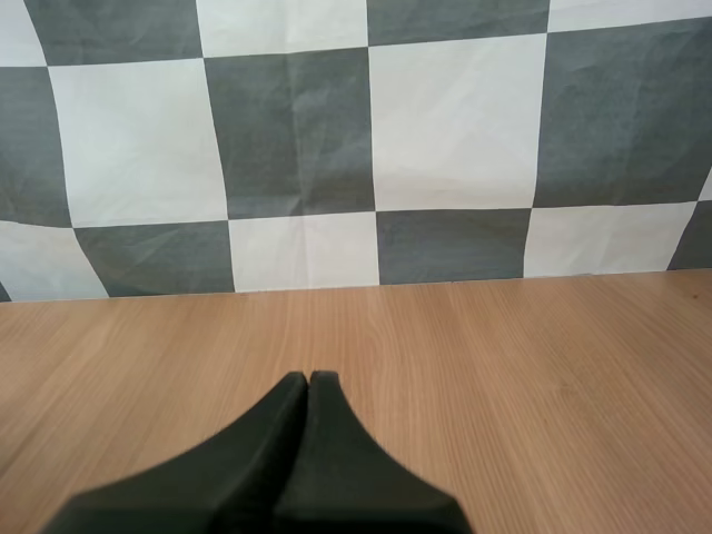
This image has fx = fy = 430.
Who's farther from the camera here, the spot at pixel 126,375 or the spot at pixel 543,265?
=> the spot at pixel 543,265
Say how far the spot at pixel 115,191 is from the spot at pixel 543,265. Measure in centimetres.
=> 45 cm
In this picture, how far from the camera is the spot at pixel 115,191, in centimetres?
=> 44 cm
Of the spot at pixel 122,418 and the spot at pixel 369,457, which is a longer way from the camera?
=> the spot at pixel 122,418
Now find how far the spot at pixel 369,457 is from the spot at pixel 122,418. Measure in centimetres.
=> 30 cm
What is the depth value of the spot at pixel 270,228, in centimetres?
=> 45 cm
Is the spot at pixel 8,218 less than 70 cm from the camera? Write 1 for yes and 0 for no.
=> 1
